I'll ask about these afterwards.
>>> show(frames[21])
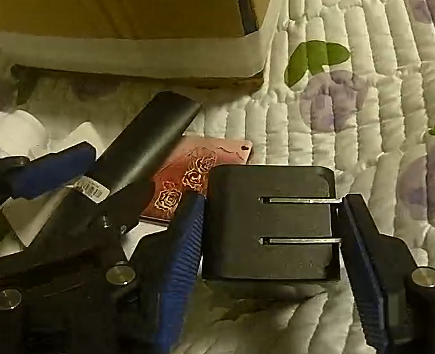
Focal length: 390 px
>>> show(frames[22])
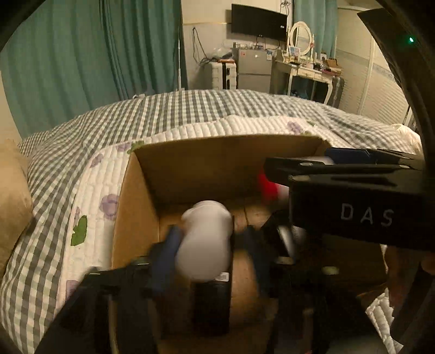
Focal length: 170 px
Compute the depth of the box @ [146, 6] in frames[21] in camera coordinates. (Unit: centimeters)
Approx. 18.7 centimeters
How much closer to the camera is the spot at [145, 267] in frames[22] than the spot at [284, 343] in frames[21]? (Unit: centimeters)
6.3 centimeters
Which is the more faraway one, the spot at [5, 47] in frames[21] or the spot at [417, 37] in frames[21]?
The spot at [5, 47] in frames[21]
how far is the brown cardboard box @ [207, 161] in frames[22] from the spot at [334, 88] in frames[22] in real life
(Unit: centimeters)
Approx. 258.3 centimeters
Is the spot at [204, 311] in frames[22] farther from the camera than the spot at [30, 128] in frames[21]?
No
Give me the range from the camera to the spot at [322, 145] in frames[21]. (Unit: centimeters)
Approx. 22.5 centimeters
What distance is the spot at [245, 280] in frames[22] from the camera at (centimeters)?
Approx. 17.4 centimeters
